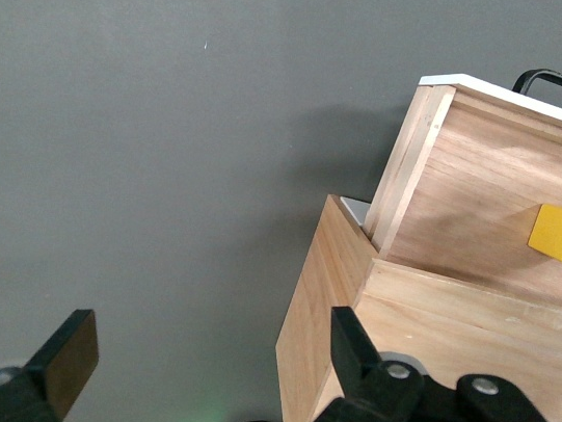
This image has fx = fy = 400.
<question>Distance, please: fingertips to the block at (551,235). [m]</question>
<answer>0.400</answer>
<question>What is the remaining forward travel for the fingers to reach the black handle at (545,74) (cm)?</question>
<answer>21.8</answer>
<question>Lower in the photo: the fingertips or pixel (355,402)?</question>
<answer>pixel (355,402)</answer>
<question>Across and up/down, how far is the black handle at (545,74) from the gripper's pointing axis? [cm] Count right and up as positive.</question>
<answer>(+29.1, +14.3)</answer>
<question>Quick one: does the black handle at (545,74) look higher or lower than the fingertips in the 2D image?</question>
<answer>higher</answer>
